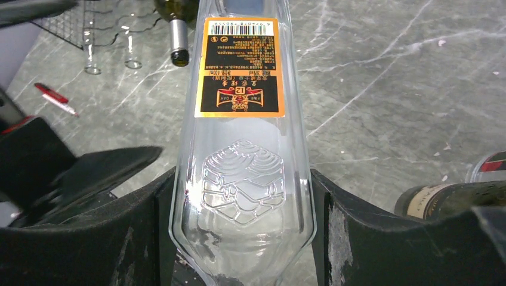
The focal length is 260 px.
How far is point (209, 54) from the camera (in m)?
0.145
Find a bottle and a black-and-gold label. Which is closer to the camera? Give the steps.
Bottle: pixel (243, 226), depth ≈ 10.6 cm
Black-and-gold label: pixel (239, 92), depth ≈ 13.5 cm
Depths: 10.6 < 13.5
Closer: bottle
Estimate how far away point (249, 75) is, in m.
0.140
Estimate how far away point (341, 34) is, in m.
0.399
